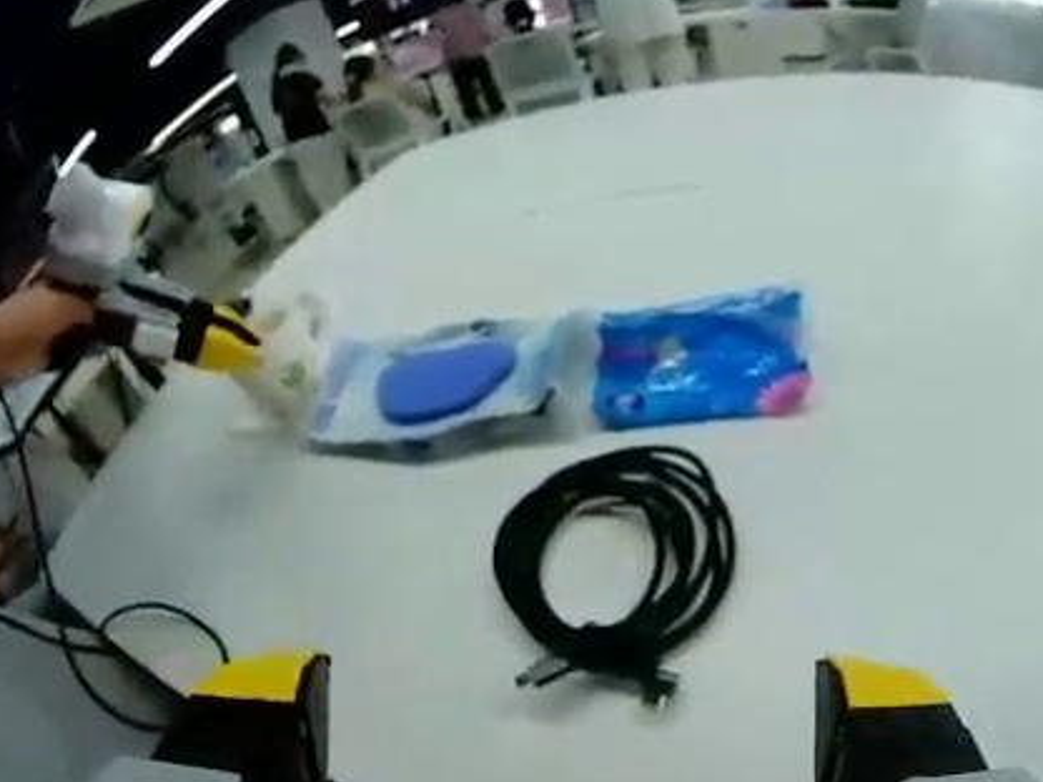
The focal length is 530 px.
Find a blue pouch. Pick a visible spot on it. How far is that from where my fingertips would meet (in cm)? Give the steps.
Where the fingertips would meet: at (605, 628), depth ≈ 12.8 cm
Blue pouch: at (710, 359), depth ≈ 30.3 cm
Ahead = object depth - fingertip depth = 30.3 - 12.8 = 17.5 cm
Right of the fingertips ≈ 7.6 cm
Down from the fingertips ≈ -8.6 cm
Straight-line distance = sqrt(ahead^2 + right^2 + down^2) = sqrt(17.5^2 + 7.6^2 + (-8.6)^2) = 20.9 cm
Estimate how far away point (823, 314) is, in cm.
31.7
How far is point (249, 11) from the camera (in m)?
3.15
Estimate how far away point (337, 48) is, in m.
3.70
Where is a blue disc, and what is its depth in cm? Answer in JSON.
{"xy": [437, 384], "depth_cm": 35.8}
